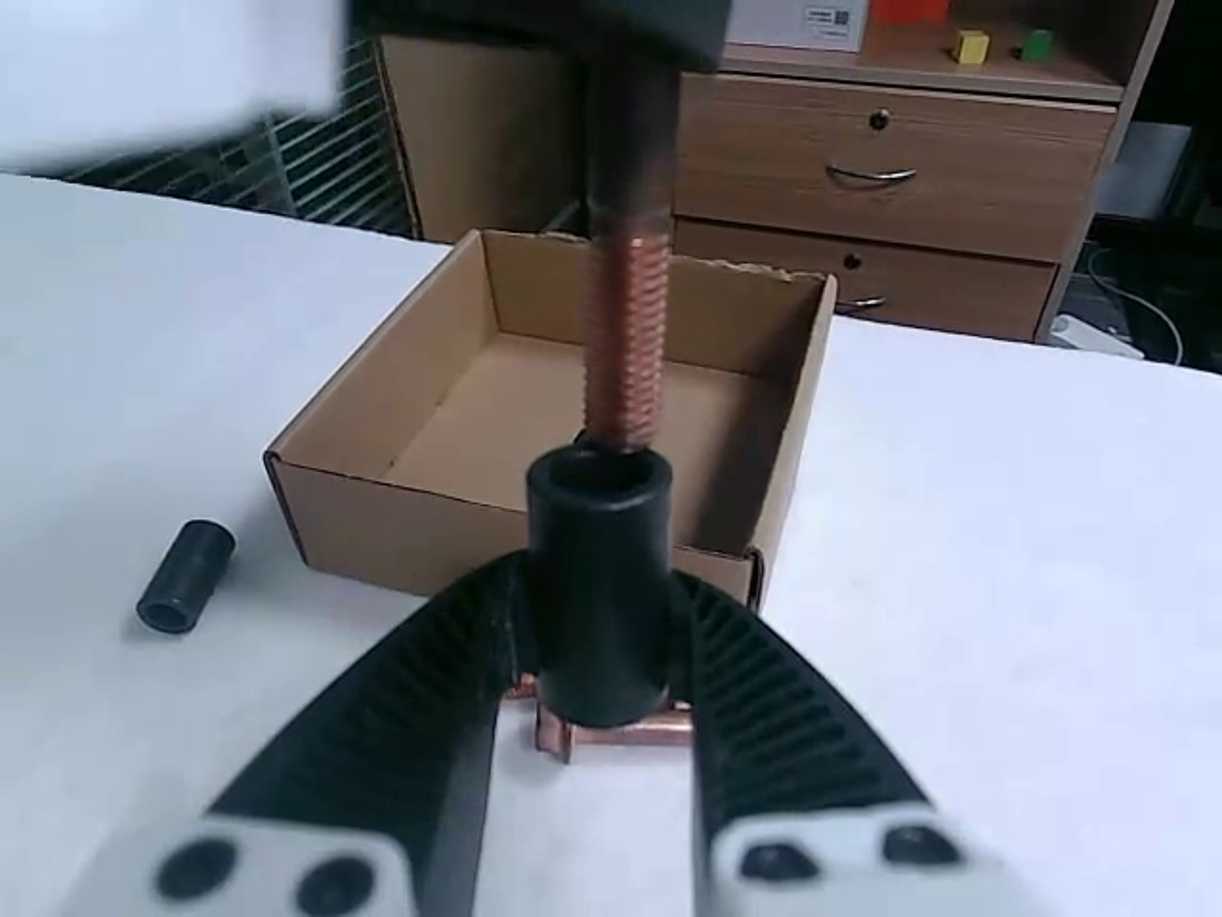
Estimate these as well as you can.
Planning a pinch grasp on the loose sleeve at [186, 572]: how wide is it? ~1.9 cm
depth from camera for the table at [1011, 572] ~29.8 cm
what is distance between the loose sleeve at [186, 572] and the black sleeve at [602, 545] ~21.1 cm
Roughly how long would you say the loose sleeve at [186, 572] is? ~3.9 cm
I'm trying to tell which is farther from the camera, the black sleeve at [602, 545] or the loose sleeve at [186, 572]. the loose sleeve
